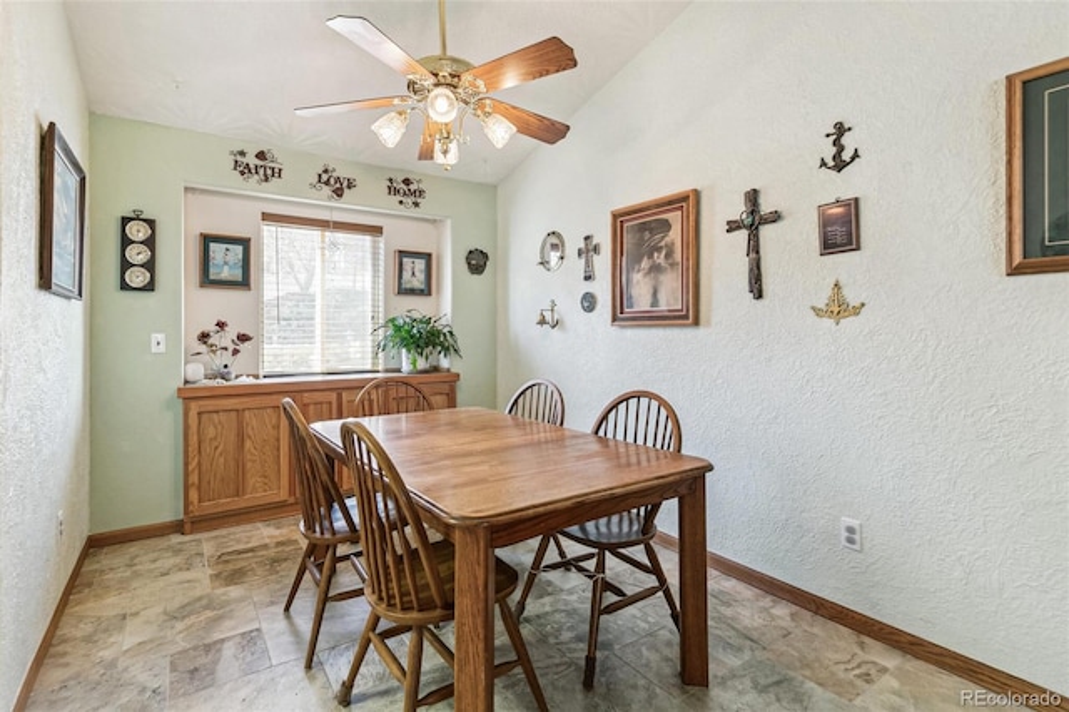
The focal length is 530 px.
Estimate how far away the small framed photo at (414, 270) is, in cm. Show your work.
Edges: (414, 251), (414, 295)
Physical size: about 35.3 cm
Size in the image = 295 - 251 = 44 px
Distance = focal length * physical size / size in the image = 530 * 35.3 / 44 = 425.2 cm
